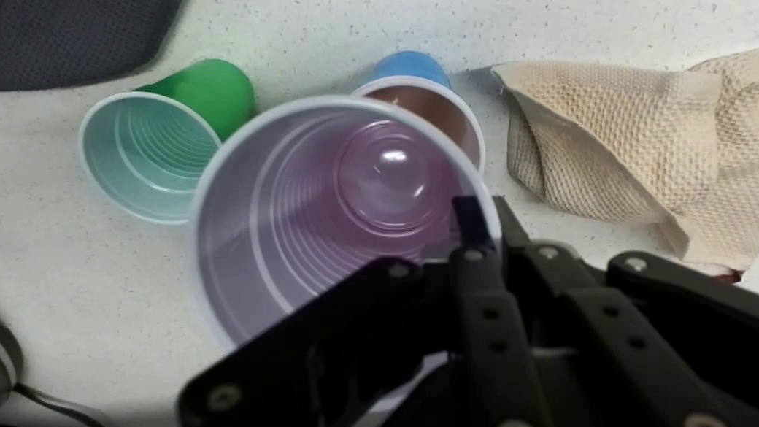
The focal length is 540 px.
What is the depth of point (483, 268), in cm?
12.2
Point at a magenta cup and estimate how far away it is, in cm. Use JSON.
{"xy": [335, 178], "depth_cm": 24.9}
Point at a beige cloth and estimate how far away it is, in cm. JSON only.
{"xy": [695, 150], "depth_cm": 36.2}
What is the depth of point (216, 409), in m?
0.08
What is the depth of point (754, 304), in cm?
10.5
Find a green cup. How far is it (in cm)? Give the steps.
Location: (156, 128)
Edges: (114, 201), (203, 60)
Size in the image = √((203 - 114)² + (201 - 60)²) = 167 px
Real size ≈ 11.7 cm
Depth = focal length · real size / size in the image = 540 · 11.7 / 167 = 37.8 cm
